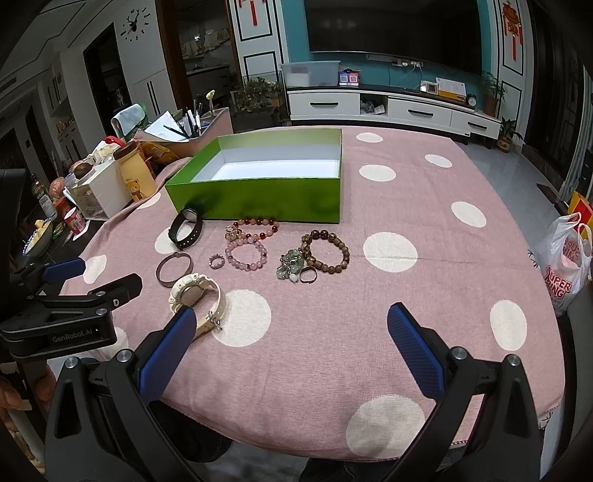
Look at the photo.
depth of pixel (236,253)
roughly 299 millimeters
Estimate how far from the lens pixel (267,298) is.
roughly 245 millimeters
Tell me the distance from the viewpoint to pixel (215,402).
roughly 165 millimeters
Which is the closer of the two, pixel (131,305) or pixel (155,240)?
pixel (131,305)
